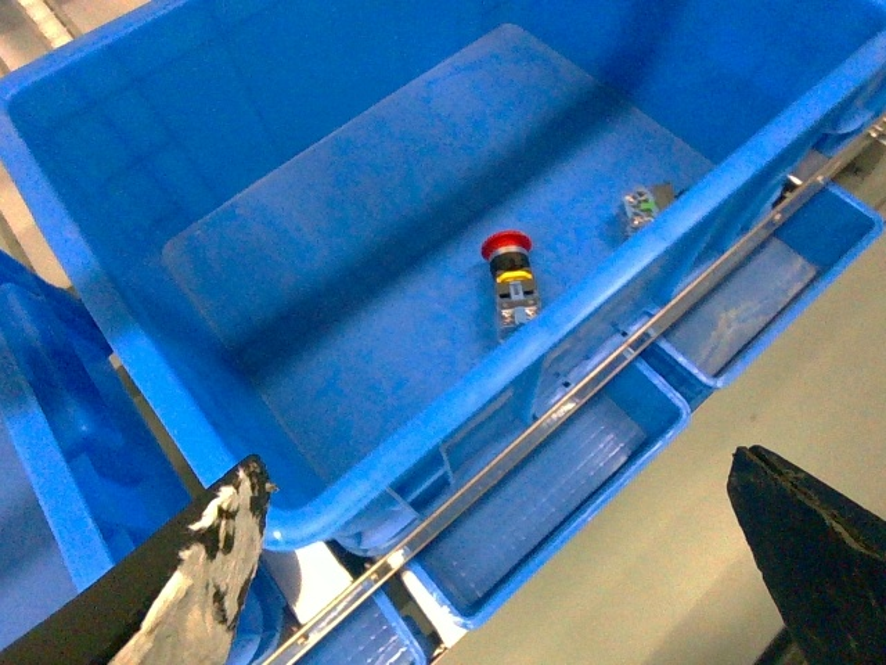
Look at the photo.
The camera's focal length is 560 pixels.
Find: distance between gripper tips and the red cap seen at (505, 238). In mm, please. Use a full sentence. Right now, the red cap seen at (505, 238) is 333 millimeters from the gripper tips.
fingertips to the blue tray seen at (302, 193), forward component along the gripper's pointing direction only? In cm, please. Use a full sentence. Only counting the approach direction, the blue tray seen at (302, 193) is forward of the fingertip plane by 40.0 centimeters.
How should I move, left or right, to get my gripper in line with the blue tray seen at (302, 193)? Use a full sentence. For alignment with the blue tray seen at (302, 193), the direction of travel is left.
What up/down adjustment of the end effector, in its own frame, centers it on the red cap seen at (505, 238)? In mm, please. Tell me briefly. It's 73 millimeters down in the gripper's frame.
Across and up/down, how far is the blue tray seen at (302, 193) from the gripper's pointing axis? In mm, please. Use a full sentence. Move the gripper 135 millimeters to the left and 59 millimeters down.
